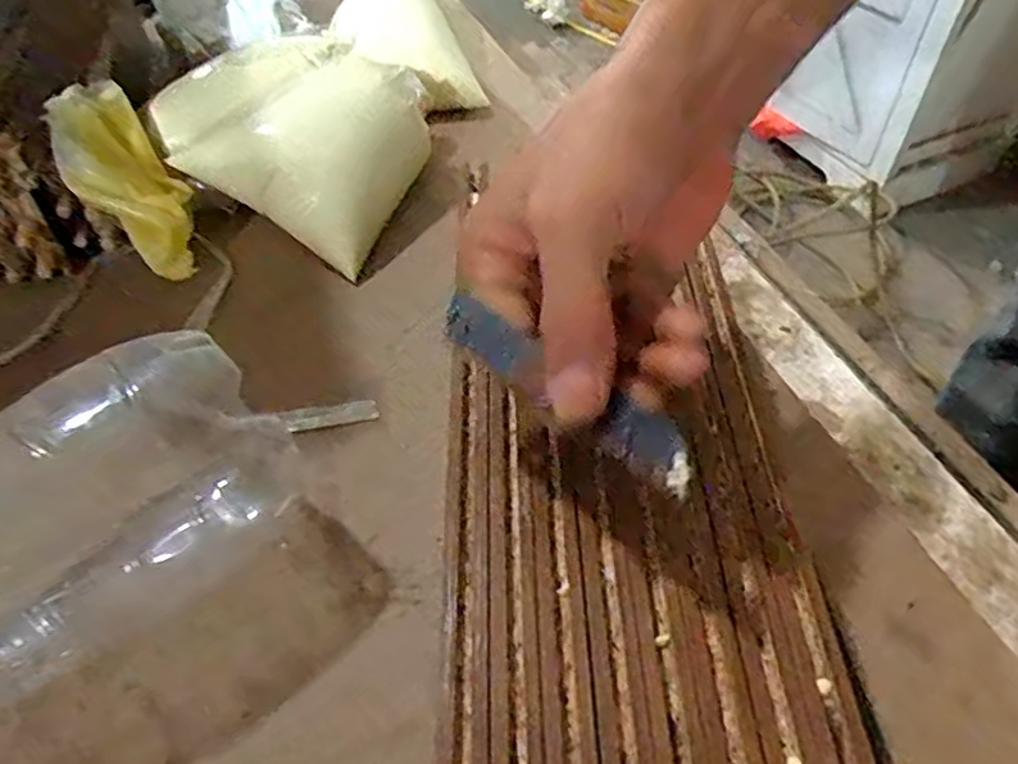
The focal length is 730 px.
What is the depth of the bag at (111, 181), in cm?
39.1
